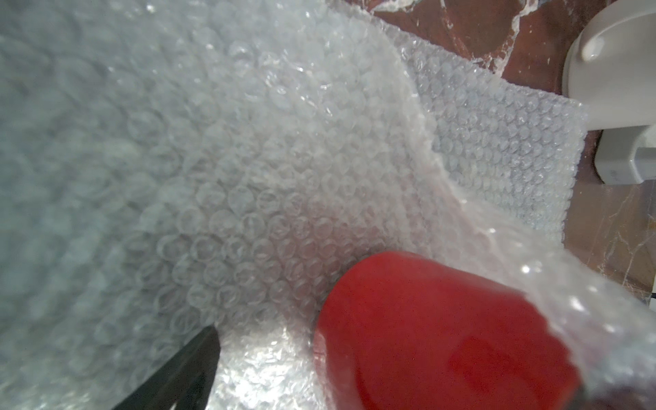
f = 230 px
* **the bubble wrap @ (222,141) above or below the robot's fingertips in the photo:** above
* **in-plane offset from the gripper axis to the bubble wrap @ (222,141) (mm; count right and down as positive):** -42, -67
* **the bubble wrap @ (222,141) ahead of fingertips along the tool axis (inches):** 1.2
